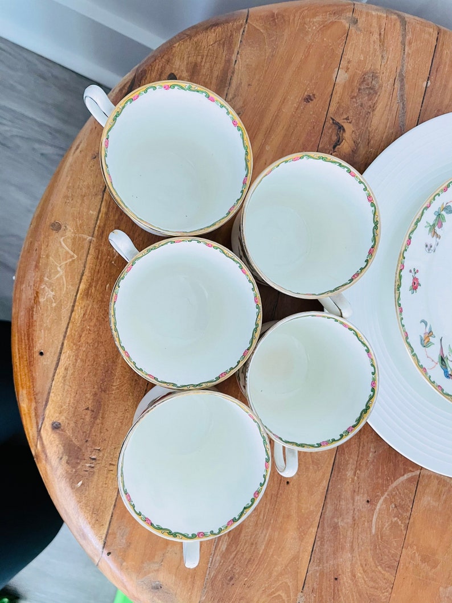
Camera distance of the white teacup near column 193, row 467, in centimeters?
37.7 cm
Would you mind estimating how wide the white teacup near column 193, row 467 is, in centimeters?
8.5 cm
